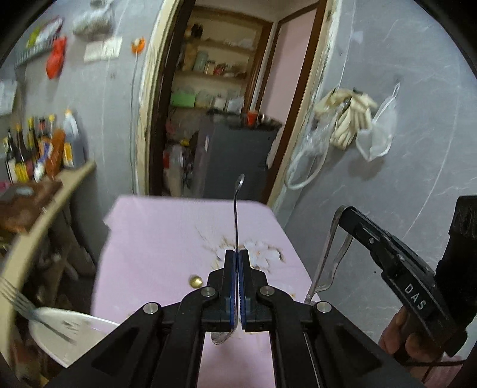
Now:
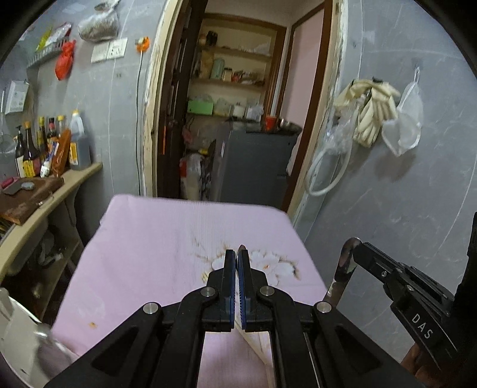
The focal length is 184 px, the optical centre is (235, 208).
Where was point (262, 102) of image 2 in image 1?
[243, 94]
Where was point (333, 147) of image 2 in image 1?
[311, 149]
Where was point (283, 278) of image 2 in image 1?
[272, 262]
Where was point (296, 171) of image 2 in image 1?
[276, 165]
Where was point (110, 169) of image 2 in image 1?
[104, 168]
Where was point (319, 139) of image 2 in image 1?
[299, 138]
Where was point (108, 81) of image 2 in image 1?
[101, 81]
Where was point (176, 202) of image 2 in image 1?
[177, 201]
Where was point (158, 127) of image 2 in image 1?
[151, 127]
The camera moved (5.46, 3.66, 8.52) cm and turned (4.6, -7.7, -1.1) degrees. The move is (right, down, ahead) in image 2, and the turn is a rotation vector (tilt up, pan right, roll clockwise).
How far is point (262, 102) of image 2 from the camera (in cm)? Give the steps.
Same point in image 1: (243, 94)
Lens distortion: too large to triangulate
Estimated depth ≈ 172.1 cm
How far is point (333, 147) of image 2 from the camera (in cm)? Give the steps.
Same point in image 1: (311, 149)
Lens distortion: too large to triangulate
Estimated depth ≈ 57.6 cm
